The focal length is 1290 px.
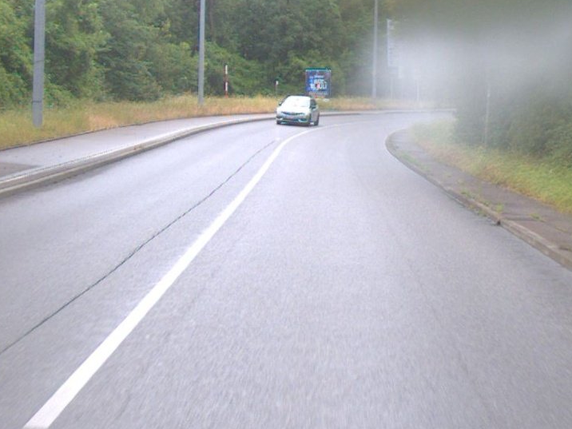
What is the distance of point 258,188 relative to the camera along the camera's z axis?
80.7ft

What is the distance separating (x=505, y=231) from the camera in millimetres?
17467

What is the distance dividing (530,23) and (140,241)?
612 inches

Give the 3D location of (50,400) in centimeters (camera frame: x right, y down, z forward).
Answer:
(-123, 93, 698)

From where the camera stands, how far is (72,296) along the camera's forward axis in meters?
10.8

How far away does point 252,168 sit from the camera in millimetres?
31175

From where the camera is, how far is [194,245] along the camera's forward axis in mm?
14773

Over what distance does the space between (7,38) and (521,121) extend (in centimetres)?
2020

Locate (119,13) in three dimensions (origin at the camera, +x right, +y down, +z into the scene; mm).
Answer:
(-8151, -9409, 63370)

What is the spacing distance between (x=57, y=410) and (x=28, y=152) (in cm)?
2545

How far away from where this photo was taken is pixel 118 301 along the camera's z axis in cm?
1050

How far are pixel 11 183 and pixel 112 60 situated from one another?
140 feet

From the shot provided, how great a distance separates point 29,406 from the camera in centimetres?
684

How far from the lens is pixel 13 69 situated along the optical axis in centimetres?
4692

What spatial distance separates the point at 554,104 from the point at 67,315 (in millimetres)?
26983

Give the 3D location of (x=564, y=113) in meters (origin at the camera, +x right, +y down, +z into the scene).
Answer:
(7.59, -2.62, 34.76)

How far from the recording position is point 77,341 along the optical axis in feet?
28.4

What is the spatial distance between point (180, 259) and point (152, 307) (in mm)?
3365
